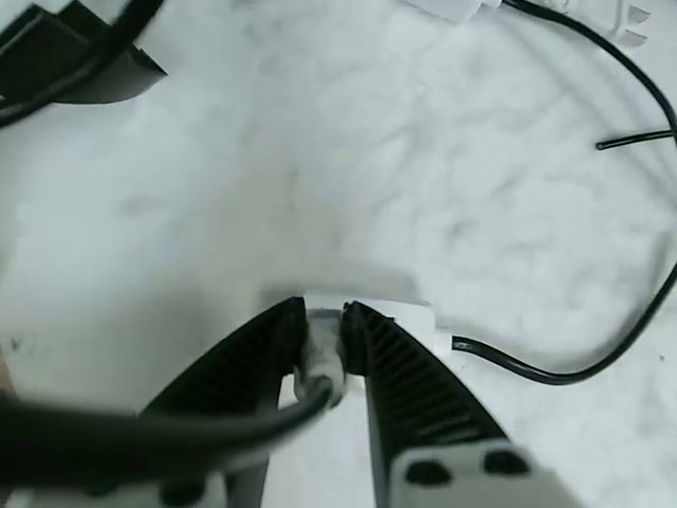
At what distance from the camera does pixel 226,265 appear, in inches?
approximately 7.5 inches
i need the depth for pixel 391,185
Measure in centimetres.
approximately 20.1 centimetres
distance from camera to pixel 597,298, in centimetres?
approximately 19.3 centimetres
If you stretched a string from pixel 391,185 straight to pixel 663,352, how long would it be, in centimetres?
approximately 12.6 centimetres
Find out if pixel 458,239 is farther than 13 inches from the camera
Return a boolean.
false
